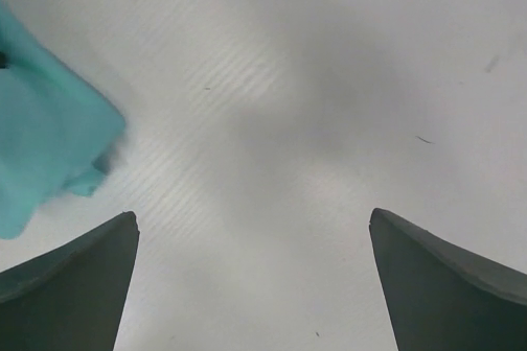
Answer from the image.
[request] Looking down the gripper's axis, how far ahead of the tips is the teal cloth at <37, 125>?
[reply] 113 millimetres.
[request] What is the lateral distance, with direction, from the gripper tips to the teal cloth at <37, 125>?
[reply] 146 millimetres left.
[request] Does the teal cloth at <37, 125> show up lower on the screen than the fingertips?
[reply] No.
